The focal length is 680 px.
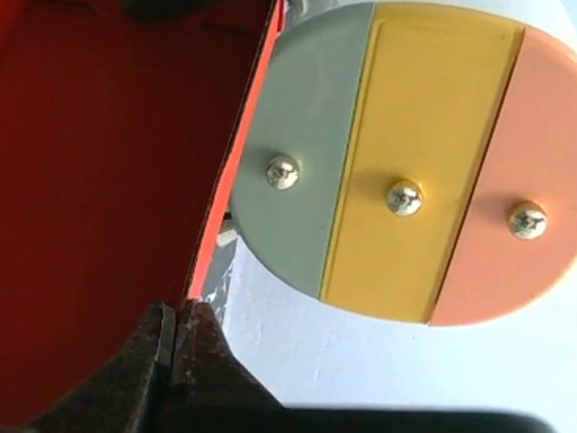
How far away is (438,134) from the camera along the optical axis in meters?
0.415

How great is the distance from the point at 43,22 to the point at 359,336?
1.814 feet

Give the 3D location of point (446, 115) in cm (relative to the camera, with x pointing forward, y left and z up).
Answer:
(40.8, -9.0, 5.8)

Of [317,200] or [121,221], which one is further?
[317,200]

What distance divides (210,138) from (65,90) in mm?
45

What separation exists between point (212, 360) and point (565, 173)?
362 millimetres

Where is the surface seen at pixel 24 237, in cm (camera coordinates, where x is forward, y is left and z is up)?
(17.4, 7.0, -0.6)

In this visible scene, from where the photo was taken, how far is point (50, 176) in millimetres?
182

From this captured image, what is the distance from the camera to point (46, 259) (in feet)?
0.564

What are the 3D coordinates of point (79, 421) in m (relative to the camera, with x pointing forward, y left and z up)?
(0.077, 0.025, -0.024)

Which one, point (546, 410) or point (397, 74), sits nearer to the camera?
point (397, 74)

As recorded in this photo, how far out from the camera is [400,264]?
47.1cm

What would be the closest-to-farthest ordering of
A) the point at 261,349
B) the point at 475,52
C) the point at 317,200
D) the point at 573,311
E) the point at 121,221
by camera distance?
the point at 121,221 → the point at 475,52 → the point at 317,200 → the point at 573,311 → the point at 261,349

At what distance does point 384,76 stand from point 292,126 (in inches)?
2.54

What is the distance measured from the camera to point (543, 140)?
40.7 cm

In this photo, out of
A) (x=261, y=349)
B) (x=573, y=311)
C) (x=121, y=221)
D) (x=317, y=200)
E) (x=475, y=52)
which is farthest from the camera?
(x=261, y=349)

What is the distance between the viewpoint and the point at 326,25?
39.5 cm

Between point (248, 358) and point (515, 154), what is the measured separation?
39.8cm

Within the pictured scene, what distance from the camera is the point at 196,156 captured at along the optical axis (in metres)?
0.184

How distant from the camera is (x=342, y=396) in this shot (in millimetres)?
712

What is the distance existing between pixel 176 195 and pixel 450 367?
22.38 inches

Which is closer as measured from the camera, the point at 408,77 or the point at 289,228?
the point at 408,77

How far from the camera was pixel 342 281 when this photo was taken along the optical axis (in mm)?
491
